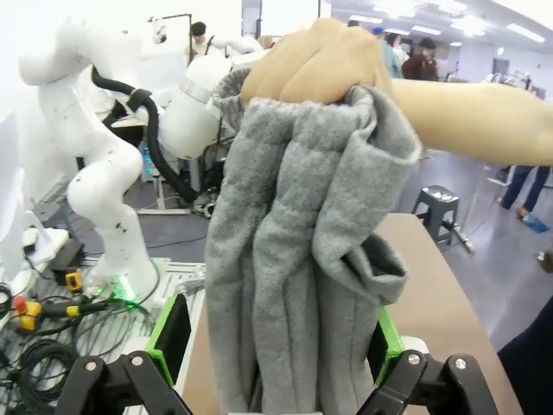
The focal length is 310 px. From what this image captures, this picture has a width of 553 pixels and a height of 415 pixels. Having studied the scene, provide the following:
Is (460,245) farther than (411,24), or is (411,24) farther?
(411,24)

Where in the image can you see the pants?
[286, 259]

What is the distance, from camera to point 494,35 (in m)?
4.269

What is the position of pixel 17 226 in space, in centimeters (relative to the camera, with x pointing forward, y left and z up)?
(64.4, 70.9, -2.8)

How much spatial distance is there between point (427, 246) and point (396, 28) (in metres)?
5.573

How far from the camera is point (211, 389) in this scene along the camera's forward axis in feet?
1.438

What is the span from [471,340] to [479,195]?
3261 mm

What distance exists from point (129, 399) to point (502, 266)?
2.690m

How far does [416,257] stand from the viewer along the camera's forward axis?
741 mm

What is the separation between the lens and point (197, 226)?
8.369 feet

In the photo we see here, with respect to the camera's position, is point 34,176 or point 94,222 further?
point 34,176

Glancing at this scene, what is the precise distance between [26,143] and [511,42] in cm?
772.6

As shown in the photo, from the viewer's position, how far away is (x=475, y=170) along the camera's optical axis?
3.728m

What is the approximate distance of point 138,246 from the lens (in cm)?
73.7

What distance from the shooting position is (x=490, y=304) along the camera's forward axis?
1686mm

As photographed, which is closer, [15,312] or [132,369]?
[132,369]

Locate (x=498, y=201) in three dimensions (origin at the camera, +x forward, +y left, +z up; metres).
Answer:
(2.965, -2.560, 0.171)

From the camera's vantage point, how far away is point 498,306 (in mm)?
1665
